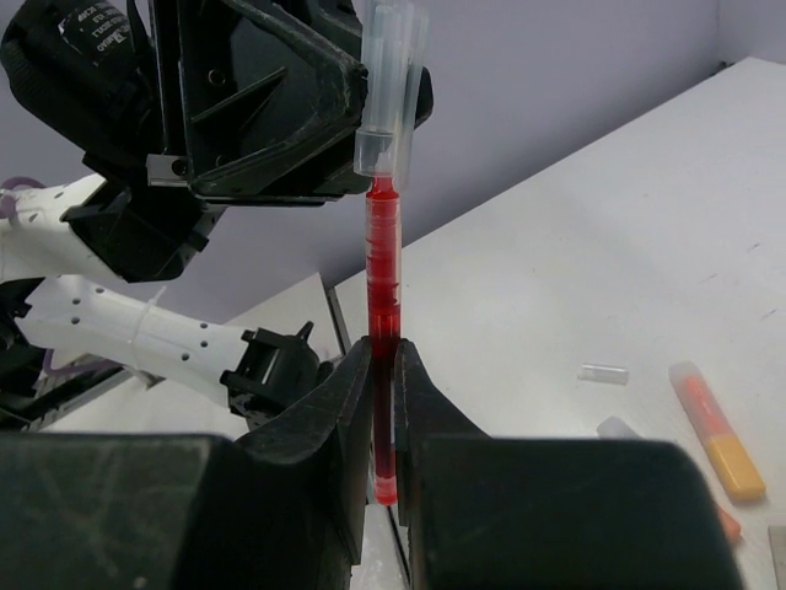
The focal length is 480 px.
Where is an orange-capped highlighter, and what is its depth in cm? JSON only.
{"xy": [738, 473], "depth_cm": 34.2}
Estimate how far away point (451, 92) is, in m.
0.655
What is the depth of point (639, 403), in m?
0.421
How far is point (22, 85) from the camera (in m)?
0.216
